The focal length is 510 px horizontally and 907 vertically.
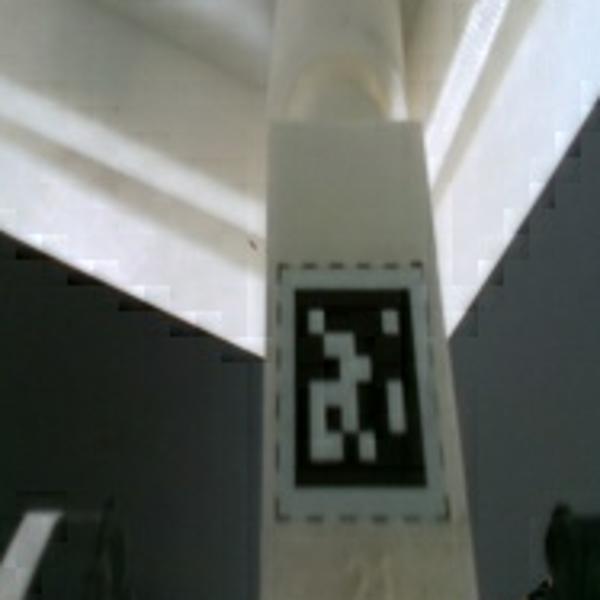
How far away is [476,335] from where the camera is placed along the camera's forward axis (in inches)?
7.61

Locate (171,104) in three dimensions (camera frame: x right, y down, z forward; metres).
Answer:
(-0.034, -0.029, 0.135)

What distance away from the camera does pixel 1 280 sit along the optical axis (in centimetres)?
19.2

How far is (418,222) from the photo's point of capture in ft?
0.308

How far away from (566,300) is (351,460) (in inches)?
5.31

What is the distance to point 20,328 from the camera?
205 millimetres

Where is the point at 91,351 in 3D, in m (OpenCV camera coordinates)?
(-0.085, 0.012, 0.208)

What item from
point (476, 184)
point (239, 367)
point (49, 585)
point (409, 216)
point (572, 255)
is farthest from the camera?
point (239, 367)

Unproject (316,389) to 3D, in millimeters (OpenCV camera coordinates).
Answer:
(3, 8, 83)

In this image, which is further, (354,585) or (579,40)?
(579,40)

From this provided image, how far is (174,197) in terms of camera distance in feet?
0.434

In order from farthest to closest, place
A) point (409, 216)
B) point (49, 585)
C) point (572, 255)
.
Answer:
point (572, 255)
point (409, 216)
point (49, 585)

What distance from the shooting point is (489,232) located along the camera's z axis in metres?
0.131

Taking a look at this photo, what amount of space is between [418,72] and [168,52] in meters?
0.068

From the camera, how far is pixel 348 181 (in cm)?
9.6

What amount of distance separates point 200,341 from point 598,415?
165mm

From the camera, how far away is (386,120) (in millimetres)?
112

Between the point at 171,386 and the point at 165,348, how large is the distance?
1.6 cm

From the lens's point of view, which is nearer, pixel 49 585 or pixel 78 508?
pixel 49 585

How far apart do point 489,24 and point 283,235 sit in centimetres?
5.1

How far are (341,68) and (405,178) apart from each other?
0.023 metres

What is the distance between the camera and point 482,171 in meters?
0.122

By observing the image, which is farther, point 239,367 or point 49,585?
point 239,367
